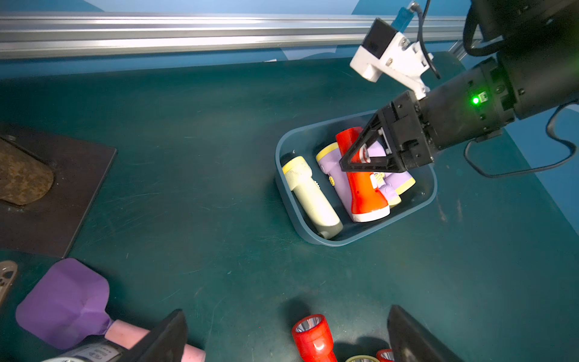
- how far away is the red flashlight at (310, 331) from the gripper's fingertips in x, y and z? use inches and camera axes x right, y down, z forward, measuring from the fingertips.
= [1.1, 3.8, 5.3]
- If the gripper had to move its fingertip point to the pink handle, what x, y, z displacement in inches along the camera axes (x right, y down, z forward) would that be?
= [-6.5, 3.3, 4.4]
